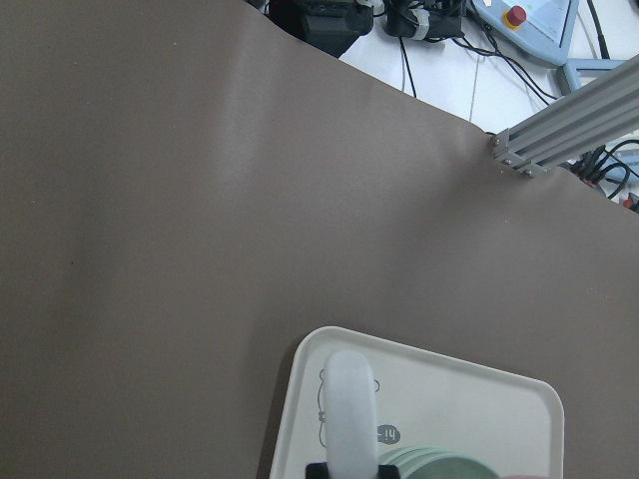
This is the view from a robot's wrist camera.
How far off is pixel <162, 59> from whoever took this picture?
(A) 412 mm
(B) 862 mm
-> (A)
Could you estimate how far pixel <75, 255> is from the camera?
(A) 834 mm
(B) 225 mm
(C) 539 mm
(D) 348 mm
-> (D)
Pixel <427, 209> nearer to the lens than pixel <631, 80>?
(A) Yes
(B) No
-> (B)
